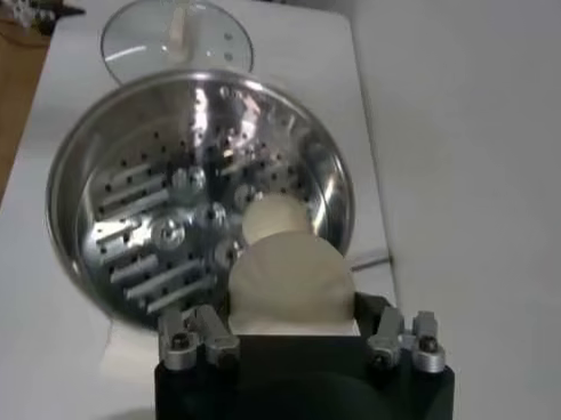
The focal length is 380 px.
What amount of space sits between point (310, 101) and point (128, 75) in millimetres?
334

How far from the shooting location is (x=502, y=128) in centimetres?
40.9

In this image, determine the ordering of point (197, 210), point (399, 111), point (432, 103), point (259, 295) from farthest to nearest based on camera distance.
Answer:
point (399, 111), point (432, 103), point (197, 210), point (259, 295)

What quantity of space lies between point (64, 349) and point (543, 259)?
54.9 cm

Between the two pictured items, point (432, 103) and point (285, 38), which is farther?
point (285, 38)

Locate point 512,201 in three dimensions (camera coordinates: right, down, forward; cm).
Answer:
(23.8, -0.9, 39.1)

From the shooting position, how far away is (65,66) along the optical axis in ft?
2.14

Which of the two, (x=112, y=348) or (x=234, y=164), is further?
(x=234, y=164)

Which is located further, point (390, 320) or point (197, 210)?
point (197, 210)

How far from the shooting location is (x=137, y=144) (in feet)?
1.47

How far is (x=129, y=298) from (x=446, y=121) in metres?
0.45

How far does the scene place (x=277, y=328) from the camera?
0.22 meters

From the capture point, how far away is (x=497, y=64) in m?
0.42

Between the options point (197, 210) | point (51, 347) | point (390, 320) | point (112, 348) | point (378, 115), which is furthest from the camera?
point (378, 115)

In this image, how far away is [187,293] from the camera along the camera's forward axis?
388mm

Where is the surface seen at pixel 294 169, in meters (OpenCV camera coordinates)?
(0.017, -0.050, 0.472)

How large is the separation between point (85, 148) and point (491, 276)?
0.45 meters

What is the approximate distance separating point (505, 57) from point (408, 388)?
405 mm

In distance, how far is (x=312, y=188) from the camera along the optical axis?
0.46 metres

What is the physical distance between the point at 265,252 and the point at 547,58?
0.33 metres

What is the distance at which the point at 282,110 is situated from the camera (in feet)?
1.45

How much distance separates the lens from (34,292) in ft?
1.62

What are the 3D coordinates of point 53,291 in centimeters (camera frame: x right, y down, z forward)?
(-30.6, 11.0, 49.9)
